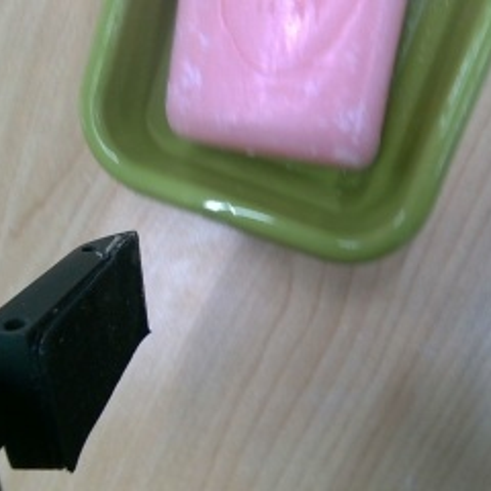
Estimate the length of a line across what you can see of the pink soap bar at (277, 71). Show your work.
Real span ≈ 4.9 cm
Opposite edges: (173, 58), (386, 85)
Span in the image = √((386 − 173)² + (85 − 58)²) = 215 px
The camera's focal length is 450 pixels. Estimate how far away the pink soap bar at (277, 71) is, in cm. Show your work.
Distance from the camera = focal length × real span ÷ span in the image = 450 × 4.9 ÷ 215 = 10.3 cm
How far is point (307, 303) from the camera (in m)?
0.151
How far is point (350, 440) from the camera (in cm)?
15.8
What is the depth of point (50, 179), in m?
0.153
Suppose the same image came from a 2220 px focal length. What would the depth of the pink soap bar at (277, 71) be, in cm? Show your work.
Distance from the camera = focal length × real span ÷ span in the image = 2220 × 4.9 ÷ 215 = 50.6 cm
